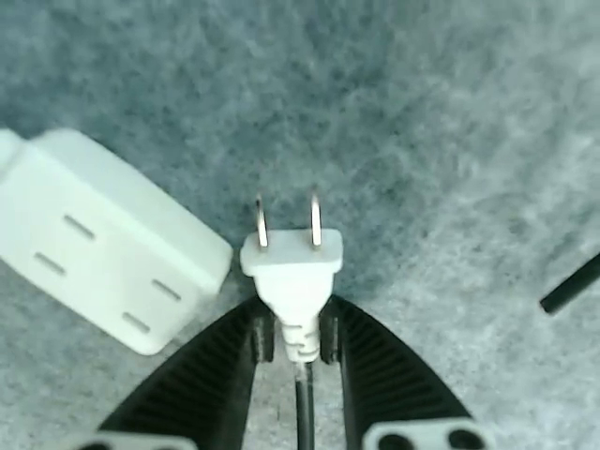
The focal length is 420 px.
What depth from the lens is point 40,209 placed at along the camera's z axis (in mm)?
90

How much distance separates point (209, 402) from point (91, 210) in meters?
0.047

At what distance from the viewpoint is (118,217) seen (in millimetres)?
91

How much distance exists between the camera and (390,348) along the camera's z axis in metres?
0.100

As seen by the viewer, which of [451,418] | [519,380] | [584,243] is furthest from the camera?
[519,380]

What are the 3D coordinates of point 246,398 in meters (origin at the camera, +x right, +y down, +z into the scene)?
(-0.015, 0.042, 0.102)

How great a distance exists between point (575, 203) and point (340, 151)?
0.055 m

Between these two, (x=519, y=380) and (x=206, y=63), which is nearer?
(x=206, y=63)

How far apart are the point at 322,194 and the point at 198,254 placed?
3.2 cm

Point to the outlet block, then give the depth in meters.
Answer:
(104, 234), 0.092 meters

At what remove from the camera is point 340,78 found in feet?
0.285

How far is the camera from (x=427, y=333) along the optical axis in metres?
0.118

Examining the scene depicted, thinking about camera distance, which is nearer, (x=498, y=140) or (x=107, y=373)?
(x=498, y=140)

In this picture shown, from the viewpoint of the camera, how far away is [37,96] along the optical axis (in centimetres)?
9.2

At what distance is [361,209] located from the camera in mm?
101

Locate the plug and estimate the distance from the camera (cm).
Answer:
(292,266), 9.8 cm

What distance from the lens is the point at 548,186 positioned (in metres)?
0.096

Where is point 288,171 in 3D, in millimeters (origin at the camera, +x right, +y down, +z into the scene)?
(-5, -13, 98)

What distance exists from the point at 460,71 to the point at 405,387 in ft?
0.215
